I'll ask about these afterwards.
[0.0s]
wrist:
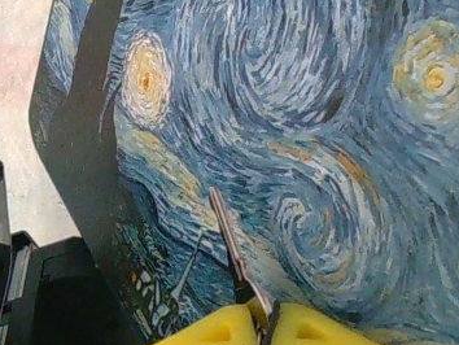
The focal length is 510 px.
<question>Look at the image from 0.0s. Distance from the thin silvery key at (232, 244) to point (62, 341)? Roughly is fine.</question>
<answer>9 cm</answer>
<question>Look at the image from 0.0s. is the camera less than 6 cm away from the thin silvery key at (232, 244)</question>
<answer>no</answer>
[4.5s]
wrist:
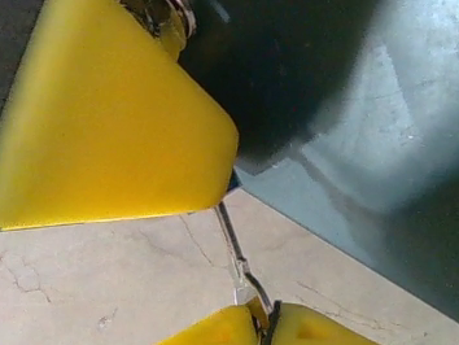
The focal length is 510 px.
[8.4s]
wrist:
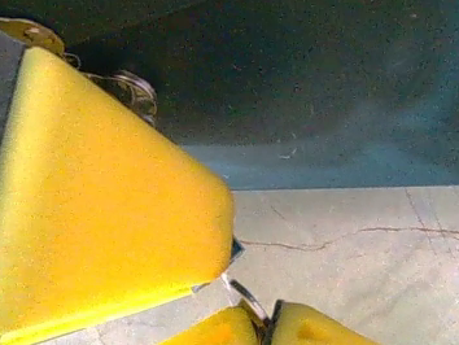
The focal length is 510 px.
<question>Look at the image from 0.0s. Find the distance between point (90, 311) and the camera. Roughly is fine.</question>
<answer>18 cm</answer>
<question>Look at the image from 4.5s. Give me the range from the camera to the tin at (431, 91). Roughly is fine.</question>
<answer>6 cm</answer>
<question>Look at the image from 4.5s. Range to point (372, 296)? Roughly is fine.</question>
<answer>15 cm</answer>
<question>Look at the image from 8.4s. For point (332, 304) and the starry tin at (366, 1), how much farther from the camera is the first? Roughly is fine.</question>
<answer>6 cm</answer>
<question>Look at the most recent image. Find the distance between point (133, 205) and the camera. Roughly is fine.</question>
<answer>7 cm</answer>
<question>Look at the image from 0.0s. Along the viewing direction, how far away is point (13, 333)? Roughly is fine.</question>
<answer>15 cm</answer>
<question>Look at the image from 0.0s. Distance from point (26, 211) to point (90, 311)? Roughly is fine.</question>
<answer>26 cm</answer>
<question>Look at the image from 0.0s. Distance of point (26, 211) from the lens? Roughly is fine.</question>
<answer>41 cm</answer>
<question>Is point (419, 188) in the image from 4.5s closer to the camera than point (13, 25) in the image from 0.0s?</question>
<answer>yes</answer>
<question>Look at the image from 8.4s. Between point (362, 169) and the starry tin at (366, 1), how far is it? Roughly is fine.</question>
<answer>4 cm</answer>
